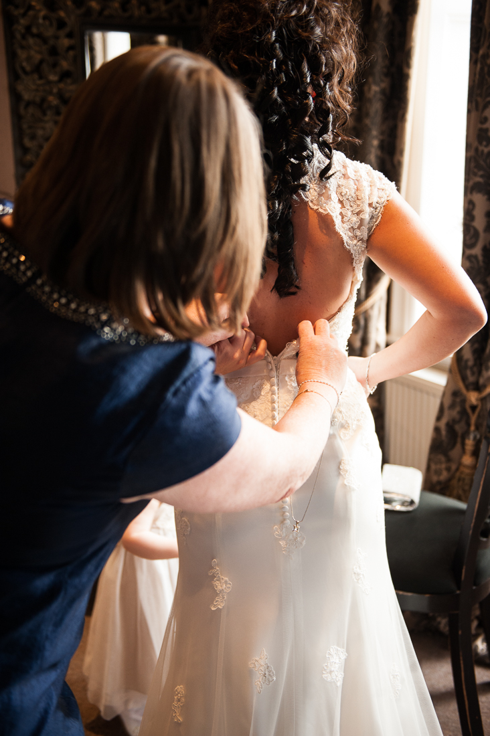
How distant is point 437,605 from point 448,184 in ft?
6.59

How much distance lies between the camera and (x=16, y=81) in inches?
116

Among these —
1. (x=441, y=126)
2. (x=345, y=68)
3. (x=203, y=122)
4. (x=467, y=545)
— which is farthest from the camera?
(x=441, y=126)

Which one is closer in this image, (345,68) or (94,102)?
(94,102)

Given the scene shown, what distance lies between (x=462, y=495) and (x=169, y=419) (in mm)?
1894

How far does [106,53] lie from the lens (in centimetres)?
298

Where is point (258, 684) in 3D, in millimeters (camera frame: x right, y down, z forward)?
(27, 618, 1087)

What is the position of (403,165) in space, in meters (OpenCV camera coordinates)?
(0.71, -0.90, 2.48)

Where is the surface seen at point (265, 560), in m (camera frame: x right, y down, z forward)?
(0.04, 0.38, 1.11)

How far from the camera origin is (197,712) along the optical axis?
45.2 inches

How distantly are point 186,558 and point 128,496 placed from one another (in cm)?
58

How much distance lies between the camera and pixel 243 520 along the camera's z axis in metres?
1.10

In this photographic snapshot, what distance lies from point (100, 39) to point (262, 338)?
2.56m

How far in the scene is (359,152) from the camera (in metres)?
2.62

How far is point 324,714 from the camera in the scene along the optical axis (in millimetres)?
1101

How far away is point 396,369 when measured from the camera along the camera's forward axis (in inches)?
53.2

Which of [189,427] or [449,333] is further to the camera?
[449,333]

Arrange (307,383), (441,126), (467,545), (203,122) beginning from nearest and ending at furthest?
(203,122) < (307,383) < (467,545) < (441,126)

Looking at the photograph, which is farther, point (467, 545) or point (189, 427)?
point (467, 545)

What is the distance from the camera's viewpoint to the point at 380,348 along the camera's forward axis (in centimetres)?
280

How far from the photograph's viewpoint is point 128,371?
1.97 ft

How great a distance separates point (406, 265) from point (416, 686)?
96 cm

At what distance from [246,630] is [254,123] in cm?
93
